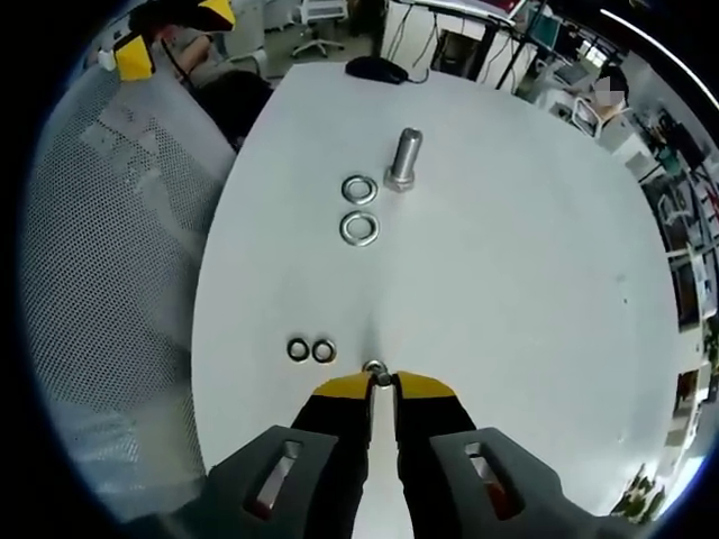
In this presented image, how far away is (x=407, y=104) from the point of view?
292 mm

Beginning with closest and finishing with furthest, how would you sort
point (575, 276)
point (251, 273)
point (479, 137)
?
1. point (251, 273)
2. point (575, 276)
3. point (479, 137)

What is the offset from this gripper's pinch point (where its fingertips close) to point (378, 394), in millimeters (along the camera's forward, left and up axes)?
(38, 10, -46)

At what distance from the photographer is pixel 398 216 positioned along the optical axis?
0.221 meters

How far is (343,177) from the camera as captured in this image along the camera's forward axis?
231 mm

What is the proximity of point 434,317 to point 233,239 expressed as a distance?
199 millimetres

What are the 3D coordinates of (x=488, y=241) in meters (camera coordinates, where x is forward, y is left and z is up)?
(0.223, -0.115, 0.024)

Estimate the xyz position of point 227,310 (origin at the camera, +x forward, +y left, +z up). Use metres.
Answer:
(0.174, 0.130, -0.039)

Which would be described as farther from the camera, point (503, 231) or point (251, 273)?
point (503, 231)

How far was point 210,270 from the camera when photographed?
0.604ft

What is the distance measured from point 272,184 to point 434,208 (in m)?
0.170

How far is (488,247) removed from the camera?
8.67 inches

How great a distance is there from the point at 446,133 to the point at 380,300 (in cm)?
24.5

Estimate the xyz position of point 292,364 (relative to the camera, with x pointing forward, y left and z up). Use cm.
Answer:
(16.7, 6.6, -7.8)

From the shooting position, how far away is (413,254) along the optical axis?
0.209 meters

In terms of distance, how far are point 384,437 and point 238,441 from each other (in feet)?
0.421

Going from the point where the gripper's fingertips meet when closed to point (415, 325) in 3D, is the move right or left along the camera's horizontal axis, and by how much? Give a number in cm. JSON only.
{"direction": "right", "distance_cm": 2.1}

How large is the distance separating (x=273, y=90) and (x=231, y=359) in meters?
0.907

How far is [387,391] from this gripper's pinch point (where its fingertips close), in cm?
5.9

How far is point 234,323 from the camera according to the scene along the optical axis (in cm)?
17.1

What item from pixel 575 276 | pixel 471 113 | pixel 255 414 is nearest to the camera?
pixel 255 414

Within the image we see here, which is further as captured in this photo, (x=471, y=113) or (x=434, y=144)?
(x=471, y=113)

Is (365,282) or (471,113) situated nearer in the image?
(365,282)

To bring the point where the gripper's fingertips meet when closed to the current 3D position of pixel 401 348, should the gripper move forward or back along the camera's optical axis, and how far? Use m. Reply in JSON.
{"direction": "forward", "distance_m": 0.053}

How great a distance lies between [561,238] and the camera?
24.1cm

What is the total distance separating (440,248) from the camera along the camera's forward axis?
0.702ft

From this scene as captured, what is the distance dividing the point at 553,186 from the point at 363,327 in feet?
1.128
